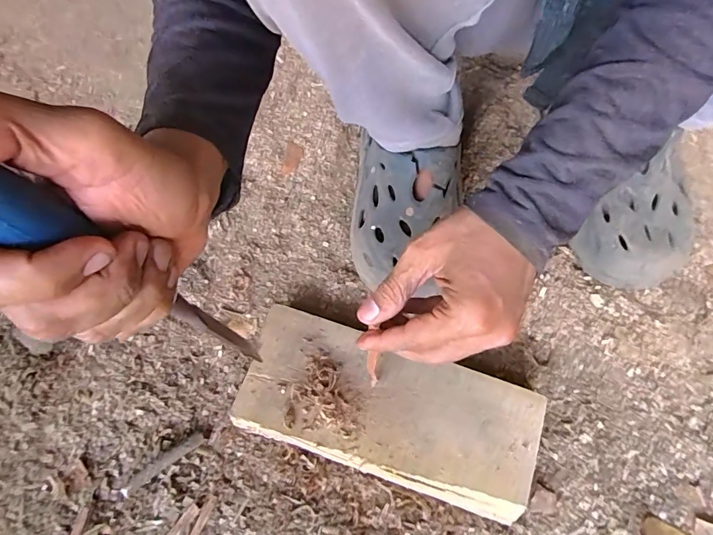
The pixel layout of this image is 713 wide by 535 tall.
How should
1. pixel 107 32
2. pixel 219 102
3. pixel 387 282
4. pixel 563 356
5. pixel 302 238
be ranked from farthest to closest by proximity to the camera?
pixel 107 32
pixel 302 238
pixel 563 356
pixel 387 282
pixel 219 102

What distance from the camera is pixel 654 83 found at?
0.23 metres

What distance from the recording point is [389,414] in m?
0.37

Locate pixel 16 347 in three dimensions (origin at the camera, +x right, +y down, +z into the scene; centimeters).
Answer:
(-34.6, 8.2, 43.1)

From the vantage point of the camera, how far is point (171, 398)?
0.41 m

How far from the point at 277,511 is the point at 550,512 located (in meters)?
0.23

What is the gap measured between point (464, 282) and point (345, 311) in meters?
0.20

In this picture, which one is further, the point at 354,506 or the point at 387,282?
the point at 354,506

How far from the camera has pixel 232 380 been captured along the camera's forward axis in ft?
1.36

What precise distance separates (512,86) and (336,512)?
52.7 cm

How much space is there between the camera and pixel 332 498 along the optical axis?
370 mm

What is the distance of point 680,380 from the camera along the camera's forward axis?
0.41 metres

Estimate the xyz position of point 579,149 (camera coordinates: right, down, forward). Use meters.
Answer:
(0.132, -0.070, 0.250)

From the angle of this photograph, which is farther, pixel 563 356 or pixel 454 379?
pixel 563 356

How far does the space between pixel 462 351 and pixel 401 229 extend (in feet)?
0.58

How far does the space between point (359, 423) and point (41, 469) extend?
0.986 feet

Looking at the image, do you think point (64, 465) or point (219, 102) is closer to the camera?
point (219, 102)

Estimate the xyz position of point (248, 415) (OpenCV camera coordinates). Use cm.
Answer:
(-9.6, 13.1, 37.3)

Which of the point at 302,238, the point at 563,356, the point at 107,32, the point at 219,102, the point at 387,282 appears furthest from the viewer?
the point at 107,32

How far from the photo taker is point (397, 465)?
1.141 ft

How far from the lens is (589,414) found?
394 millimetres

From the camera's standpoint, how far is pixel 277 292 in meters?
0.45

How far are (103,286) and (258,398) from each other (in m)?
0.24
